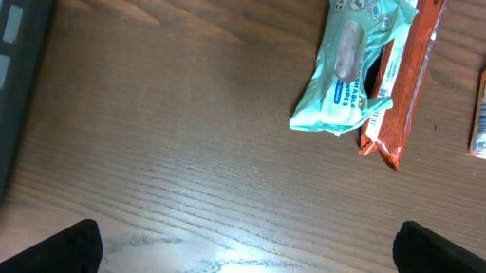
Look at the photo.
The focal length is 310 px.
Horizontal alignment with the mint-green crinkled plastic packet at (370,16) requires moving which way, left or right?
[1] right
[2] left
1
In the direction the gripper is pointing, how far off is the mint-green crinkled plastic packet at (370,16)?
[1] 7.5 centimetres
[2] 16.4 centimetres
2
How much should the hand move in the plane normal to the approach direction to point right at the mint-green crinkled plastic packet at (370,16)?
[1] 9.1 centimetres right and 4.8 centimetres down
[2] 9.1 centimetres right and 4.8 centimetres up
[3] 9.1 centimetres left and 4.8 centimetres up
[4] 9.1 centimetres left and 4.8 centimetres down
2
